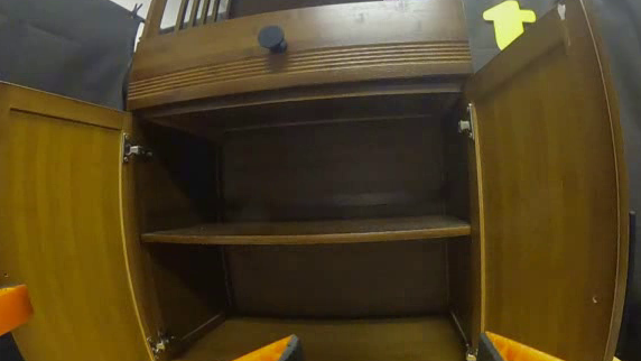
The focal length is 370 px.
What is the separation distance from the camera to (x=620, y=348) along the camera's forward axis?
569mm

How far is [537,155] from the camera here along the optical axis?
0.270m

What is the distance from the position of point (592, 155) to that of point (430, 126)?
1.886ft

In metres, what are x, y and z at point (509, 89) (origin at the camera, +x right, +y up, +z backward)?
(0.184, 0.105, -0.311)

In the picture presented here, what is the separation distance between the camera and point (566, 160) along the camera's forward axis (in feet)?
0.726

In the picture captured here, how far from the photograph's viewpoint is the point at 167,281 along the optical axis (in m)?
0.585

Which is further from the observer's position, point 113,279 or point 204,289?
point 204,289

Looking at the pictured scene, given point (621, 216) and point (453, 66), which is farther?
point (453, 66)

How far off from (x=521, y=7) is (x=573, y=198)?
4.035 ft

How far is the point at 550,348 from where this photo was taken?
23.4cm

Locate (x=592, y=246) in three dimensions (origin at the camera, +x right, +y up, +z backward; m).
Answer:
(0.181, -0.052, -0.189)

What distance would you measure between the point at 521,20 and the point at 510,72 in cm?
102.9

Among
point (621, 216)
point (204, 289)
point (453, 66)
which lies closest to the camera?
point (621, 216)

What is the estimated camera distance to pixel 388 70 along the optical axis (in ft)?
1.482

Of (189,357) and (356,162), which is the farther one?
(356,162)

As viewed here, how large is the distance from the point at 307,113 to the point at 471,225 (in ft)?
1.115

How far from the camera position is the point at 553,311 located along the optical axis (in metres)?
0.239

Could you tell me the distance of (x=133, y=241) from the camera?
0.517m

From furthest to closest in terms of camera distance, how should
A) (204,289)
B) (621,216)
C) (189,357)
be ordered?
1. (204,289)
2. (189,357)
3. (621,216)

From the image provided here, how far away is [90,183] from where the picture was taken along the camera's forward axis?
0.464 metres

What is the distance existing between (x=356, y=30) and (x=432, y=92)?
147mm

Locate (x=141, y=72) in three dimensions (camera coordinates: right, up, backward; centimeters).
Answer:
(-30.5, 19.7, -52.3)

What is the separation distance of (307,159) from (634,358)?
3.191ft
